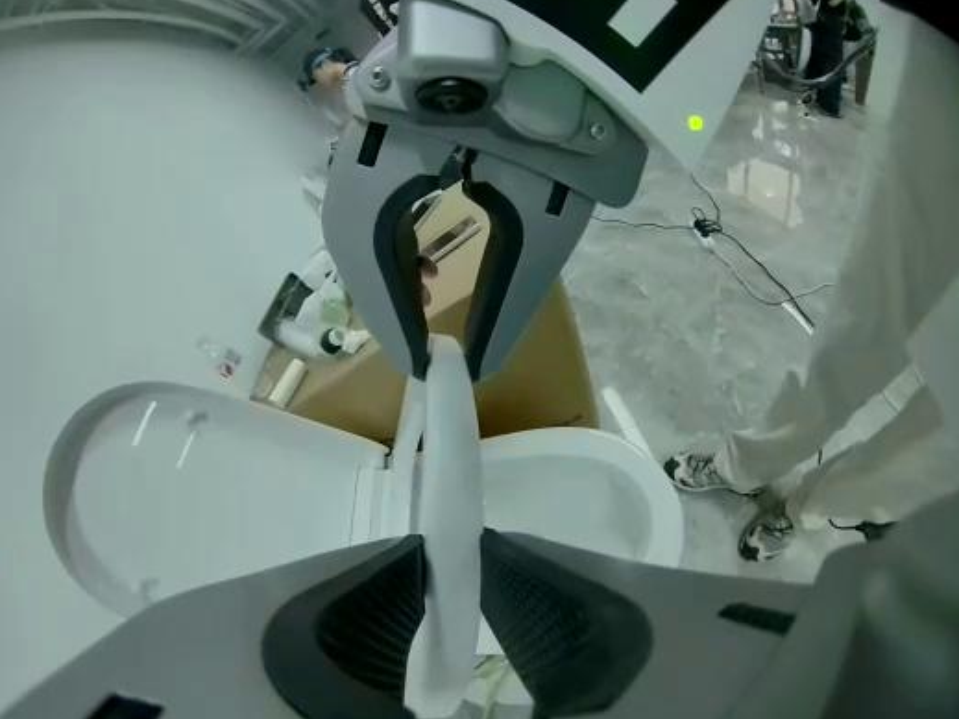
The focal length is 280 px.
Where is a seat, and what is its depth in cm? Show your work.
Location: (446, 464)
Endpoints: (418, 526), (481, 530)
Apparent size = sqrt((481 - 418)^2 + (530 - 526)^2) = 63 px
Physical size: about 2.6 cm
Distance from the camera = focal length * physical size / apparent size = 280 * 2.6 / 63 = 11.6 cm
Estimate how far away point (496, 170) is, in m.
0.079
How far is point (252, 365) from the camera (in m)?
0.705
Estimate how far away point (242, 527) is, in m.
0.347
